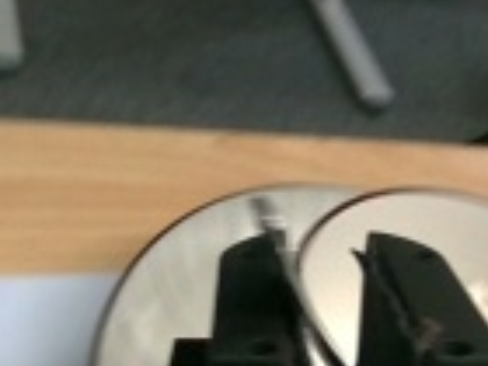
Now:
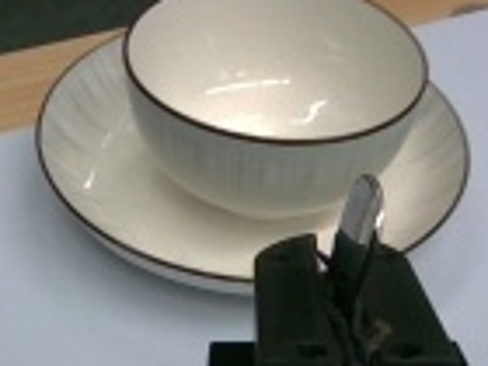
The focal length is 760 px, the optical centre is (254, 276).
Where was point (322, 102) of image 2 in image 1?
out of view
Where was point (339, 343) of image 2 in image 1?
on the gripper
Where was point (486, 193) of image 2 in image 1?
out of view
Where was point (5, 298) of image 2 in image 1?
out of view
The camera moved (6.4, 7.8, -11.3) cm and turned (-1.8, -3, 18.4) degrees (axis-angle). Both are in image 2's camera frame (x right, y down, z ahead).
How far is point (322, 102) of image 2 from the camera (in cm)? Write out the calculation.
Same point in image 1: out of view, so can't triangulate
Depth by eye ≈ 32.6 cm
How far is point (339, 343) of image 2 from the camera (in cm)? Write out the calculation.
Same point in image 1: it moves with the camera, so can't triangulate
Depth by eye ≈ 8.9 cm
